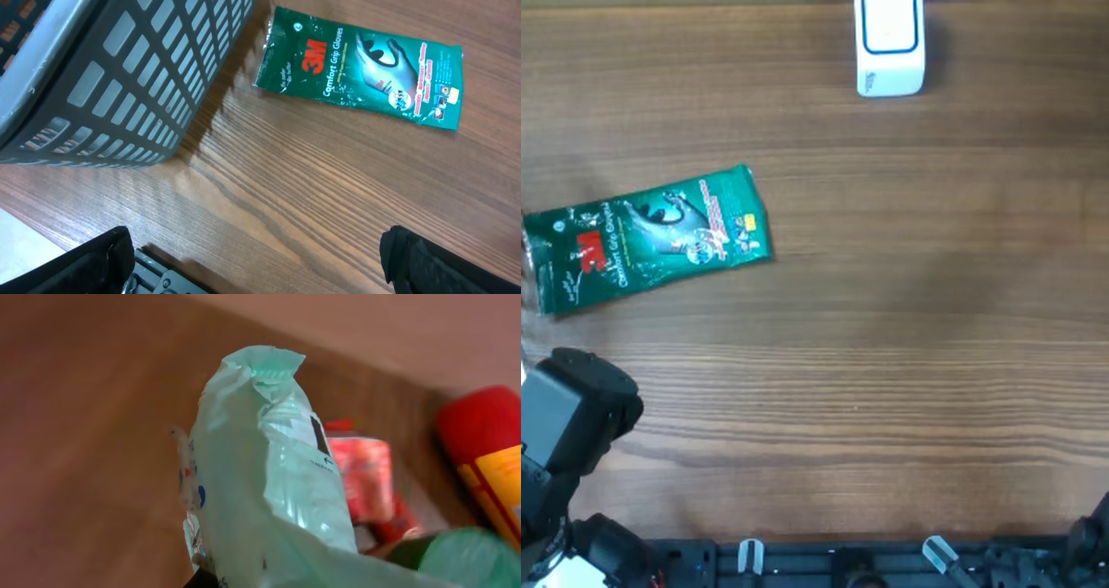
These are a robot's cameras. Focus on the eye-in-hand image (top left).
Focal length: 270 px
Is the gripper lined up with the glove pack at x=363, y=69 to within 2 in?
no
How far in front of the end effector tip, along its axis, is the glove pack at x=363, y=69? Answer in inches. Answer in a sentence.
Projected onto the approach axis, the distance from the fingertips to the glove pack at x=363, y=69 comes to 13 in.
